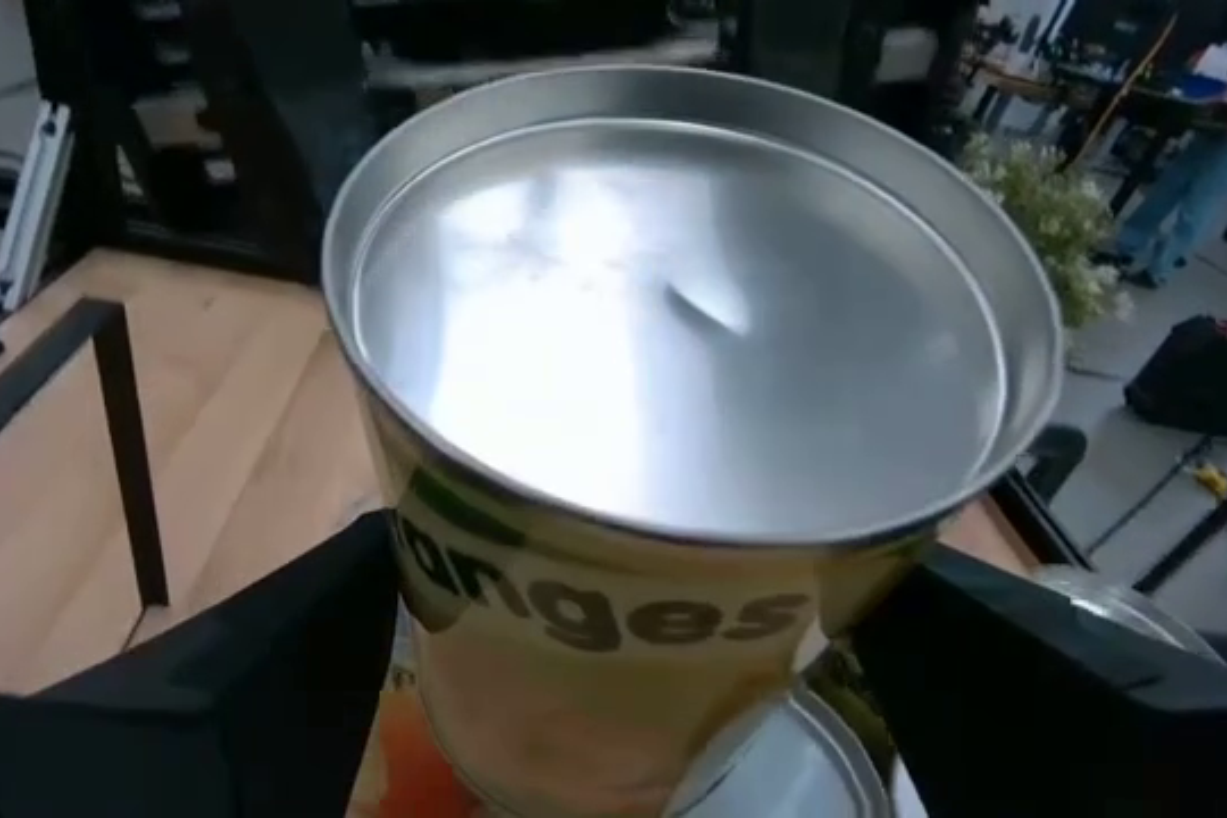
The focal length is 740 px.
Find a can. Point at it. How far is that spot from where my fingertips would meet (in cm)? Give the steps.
Where the fingertips would meet: pixel (625, 544), depth ≈ 10.9 cm
Can: pixel (694, 321), depth ≈ 9.2 cm
Forward = object depth - fingertip depth = 9.2 - 10.9 = -1.7 cm
Right of the fingertips ≈ 0.7 cm
Down from the fingertips ≈ -3.1 cm
Straight-line distance = sqrt(forward^2 + right^2 + down^2) = sqrt((-1.7)^2 + 0.7^2 + (-3.1)^2) = 3.6 cm
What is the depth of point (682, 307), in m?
0.093
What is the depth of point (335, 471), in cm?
43.9
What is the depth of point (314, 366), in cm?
52.1
